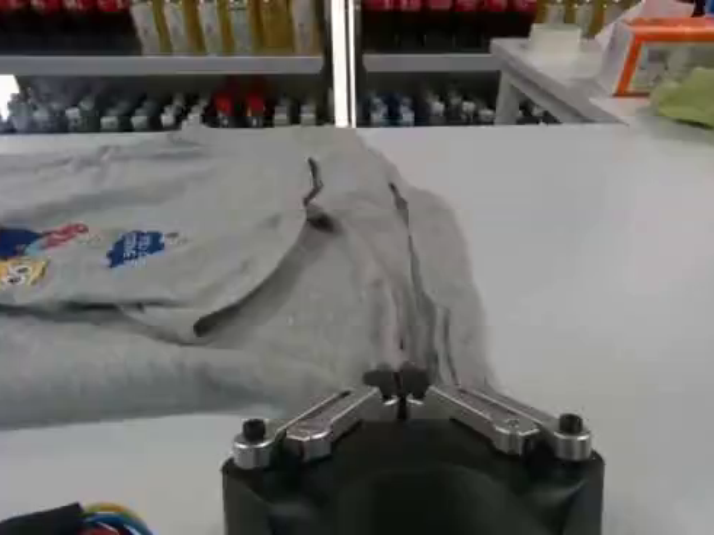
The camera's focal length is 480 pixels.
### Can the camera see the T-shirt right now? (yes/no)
Yes.

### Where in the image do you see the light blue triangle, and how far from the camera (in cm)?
Not in view.

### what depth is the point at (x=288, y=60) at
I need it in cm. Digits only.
116.9

